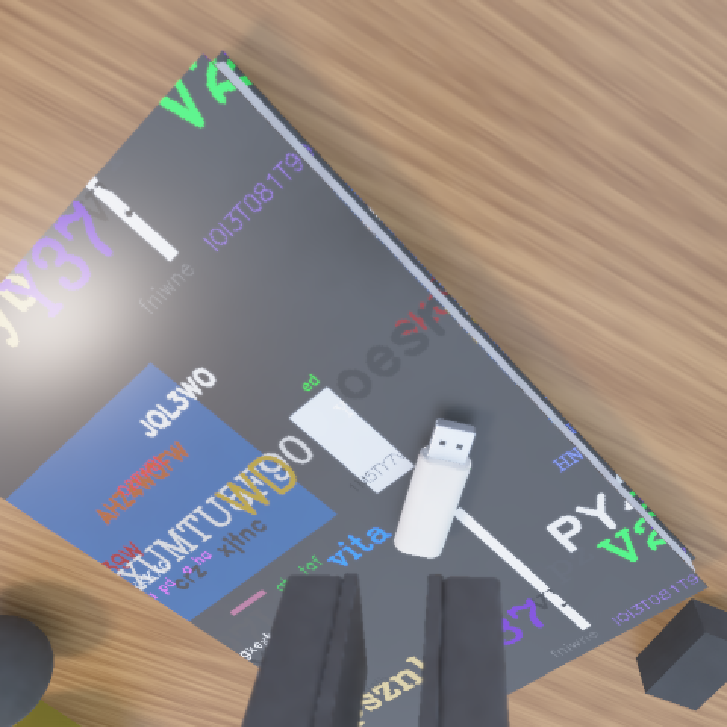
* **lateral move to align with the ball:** left by 15.3 centimeters
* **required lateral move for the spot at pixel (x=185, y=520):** left
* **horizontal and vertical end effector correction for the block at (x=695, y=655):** right by 10.1 centimeters; down by 12.8 centimeters
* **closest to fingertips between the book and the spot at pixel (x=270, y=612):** the book
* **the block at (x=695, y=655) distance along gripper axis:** 9.2 centimeters
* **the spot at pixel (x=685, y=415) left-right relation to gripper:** right
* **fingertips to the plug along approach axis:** 8.4 centimeters
